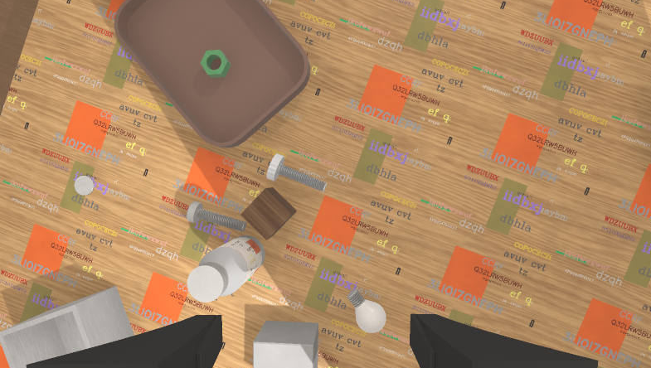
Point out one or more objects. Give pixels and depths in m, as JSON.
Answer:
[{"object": "tray", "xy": [227, 26], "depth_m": 0.431}, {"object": "bottle", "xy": [225, 268], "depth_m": 0.330}, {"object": "block", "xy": [268, 212], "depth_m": 0.396}, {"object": "bulb", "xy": [367, 312], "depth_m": 0.400}, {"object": "nut", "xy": [208, 61], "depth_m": 0.424}, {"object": "bolt", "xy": [292, 174], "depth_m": 0.411}]

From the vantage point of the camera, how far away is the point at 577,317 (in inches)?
16.26

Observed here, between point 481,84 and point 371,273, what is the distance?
233 millimetres

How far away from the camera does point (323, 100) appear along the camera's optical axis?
428 millimetres

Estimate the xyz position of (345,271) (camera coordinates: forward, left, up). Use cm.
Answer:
(42.9, -2.2, -9.6)

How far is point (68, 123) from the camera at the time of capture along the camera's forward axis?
448 millimetres

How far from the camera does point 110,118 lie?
0.444 meters

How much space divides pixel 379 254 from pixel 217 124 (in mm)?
228

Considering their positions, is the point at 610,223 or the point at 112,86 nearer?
the point at 610,223

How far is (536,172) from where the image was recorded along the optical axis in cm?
41.4

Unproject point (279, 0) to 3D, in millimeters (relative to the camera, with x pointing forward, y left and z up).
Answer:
(429, 50, 200)

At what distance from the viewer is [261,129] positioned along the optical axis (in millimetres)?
433

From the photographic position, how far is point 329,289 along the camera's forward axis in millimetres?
431

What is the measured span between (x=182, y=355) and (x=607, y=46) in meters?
0.486

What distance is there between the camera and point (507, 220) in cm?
41.6

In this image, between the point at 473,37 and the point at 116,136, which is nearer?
the point at 473,37

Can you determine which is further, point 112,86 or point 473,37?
point 112,86

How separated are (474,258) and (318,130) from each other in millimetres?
218
